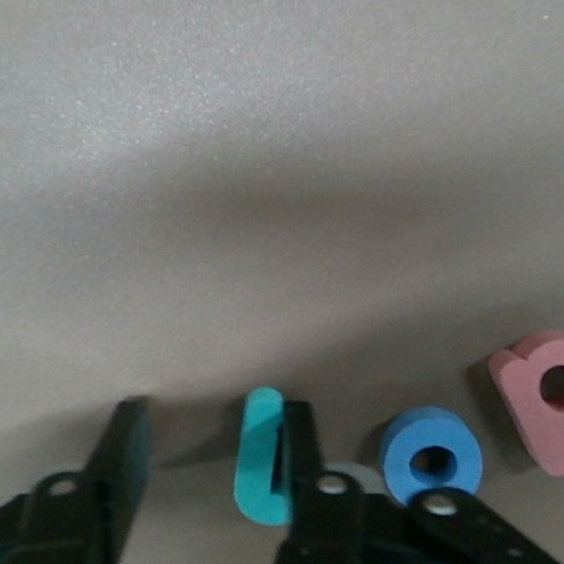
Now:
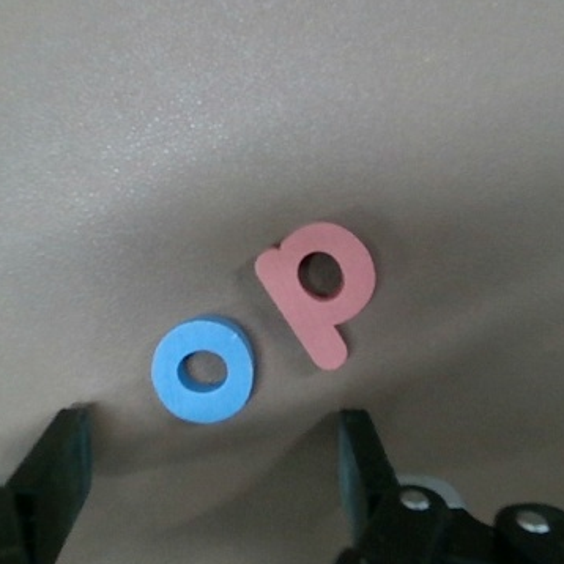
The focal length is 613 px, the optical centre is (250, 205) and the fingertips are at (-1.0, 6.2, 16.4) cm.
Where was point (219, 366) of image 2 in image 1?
[451, 461]
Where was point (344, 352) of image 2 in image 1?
out of view
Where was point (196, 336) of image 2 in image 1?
[432, 432]
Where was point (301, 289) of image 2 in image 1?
[541, 398]
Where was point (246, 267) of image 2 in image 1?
[479, 365]
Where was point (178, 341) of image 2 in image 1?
[416, 434]
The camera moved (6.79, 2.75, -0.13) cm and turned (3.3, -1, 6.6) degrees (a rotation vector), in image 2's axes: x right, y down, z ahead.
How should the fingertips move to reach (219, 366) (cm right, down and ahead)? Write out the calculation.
Same point in image 1: (451, 461)
Lens distortion: small
Without the rotation = (451, 461) rotated by (-3.3, 1, -6.6) degrees = (499, 479)
Shift in x = 499 - 219 = 280 px
Pixels from centre = 499 - 250 = 249 px
Depth = (focal length * move right - pixels from centre * move ahead) / shift = (613 * 6.79 - 249 * (-0.13)) / 280 = (4162.27 - (-32.37)) / 280 = 4194.64 / 280 = 15.0 cm
Right of the camera = (x - centre x) * depth / focal length = (219 - 250) * 15.0 / 613 = -0.8 cm
Down from the camera = (y - centre y) * depth / focal length = (366 - 205) * 15.0 / 613 = 3.9 cm
Offset = (right, down, depth) - fingertips = (-0.8, 3.9, 15.0) - (-1.0, 6.2, 16.4) = (0.2, -2.3, -1.4) cm
Between the fingers? no
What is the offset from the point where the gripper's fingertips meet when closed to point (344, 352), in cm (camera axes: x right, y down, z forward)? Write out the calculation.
Same point in image 1: out of view, so can't triangulate
Depth by eye ≈ 14.7 cm
Right of the camera = (x - centre x) * depth / focal length = (344 - 250) * 14.7 / 613 = 2.3 cm
Down from the camera = (y - centre y) * depth / focal length = (352 - 205) * 14.7 / 613 = 3.5 cm
Offset = (right, down, depth) - fingertips = (2.3, 3.5, 14.7) - (-1.0, 6.2, 16.4) = (3.3, -2.7, -1.7) cm
Between the fingers? no
